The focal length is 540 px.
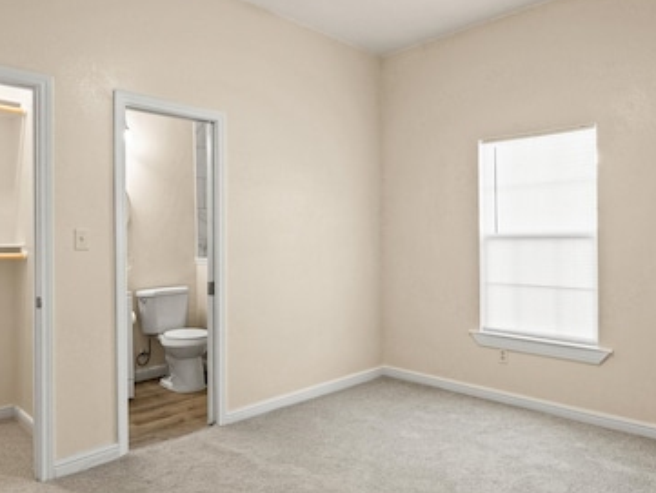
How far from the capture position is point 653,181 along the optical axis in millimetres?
3204

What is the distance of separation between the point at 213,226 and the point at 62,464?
163cm

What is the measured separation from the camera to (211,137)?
3755mm

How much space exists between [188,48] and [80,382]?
2.15m

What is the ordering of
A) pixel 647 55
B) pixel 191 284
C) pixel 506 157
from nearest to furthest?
pixel 647 55
pixel 506 157
pixel 191 284

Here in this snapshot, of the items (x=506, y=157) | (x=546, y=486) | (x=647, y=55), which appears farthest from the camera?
(x=506, y=157)

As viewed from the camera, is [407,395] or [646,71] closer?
[646,71]

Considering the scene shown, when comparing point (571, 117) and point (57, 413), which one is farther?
point (571, 117)

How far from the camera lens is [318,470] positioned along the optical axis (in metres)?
2.97

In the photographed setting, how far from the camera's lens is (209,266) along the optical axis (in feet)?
12.3

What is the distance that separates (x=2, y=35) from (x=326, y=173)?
2.35m

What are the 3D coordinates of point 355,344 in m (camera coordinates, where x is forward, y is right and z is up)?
(4.70, 0.25, -0.86)

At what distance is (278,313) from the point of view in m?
4.12

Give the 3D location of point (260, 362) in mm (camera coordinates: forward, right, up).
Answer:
(3993, -483, -855)

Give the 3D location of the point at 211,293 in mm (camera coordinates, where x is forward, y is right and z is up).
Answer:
(3759, -788, -325)

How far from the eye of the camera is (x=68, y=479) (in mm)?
2965

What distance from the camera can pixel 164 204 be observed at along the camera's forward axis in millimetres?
5176

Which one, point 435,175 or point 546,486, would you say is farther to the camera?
point 435,175

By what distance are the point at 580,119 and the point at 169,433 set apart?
3.47 metres

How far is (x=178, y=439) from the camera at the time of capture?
3.52 m

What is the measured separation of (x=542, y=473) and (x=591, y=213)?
1.75 meters

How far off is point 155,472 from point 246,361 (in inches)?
40.7

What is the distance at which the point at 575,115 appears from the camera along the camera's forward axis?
3566 millimetres
